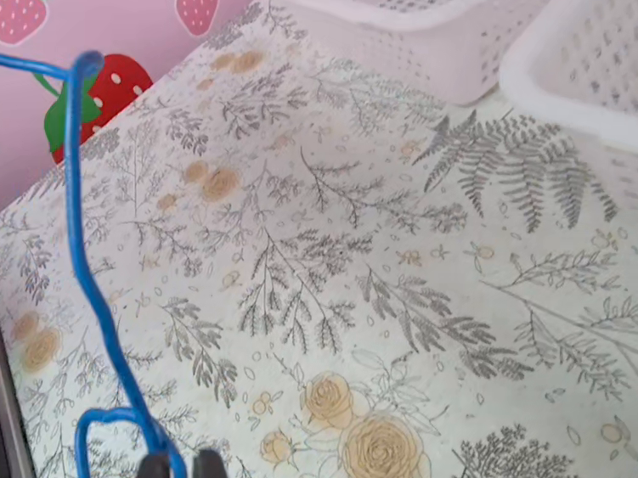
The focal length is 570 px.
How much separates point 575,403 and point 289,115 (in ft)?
1.033

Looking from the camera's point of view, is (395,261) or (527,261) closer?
(527,261)

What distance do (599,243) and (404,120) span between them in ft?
0.541

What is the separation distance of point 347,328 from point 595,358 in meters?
0.124

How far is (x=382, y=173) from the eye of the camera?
17.36 inches

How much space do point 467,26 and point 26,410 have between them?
40.1cm

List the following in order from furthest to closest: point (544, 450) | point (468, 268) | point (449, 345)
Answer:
point (468, 268) > point (449, 345) > point (544, 450)

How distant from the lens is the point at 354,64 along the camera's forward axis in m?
0.541

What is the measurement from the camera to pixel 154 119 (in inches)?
24.31

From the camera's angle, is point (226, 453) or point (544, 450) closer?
point (544, 450)

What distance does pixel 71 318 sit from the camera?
18.17 inches

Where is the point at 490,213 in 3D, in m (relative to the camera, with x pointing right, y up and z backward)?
(0.100, 0.018, -0.388)

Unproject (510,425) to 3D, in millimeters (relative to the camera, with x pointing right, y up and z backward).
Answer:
(84, -79, -310)

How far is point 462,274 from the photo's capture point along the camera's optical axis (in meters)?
0.368

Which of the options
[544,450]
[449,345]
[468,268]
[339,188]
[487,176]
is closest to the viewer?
[544,450]

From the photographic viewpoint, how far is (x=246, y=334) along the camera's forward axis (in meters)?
0.393

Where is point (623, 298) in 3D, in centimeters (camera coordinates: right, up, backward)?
(14.4, -2.4, -33.2)

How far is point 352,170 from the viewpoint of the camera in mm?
454

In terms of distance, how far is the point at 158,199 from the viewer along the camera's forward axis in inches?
20.54

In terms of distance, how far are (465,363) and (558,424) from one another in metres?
0.047

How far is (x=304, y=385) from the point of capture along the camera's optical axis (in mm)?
357

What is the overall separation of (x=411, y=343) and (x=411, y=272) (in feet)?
0.153
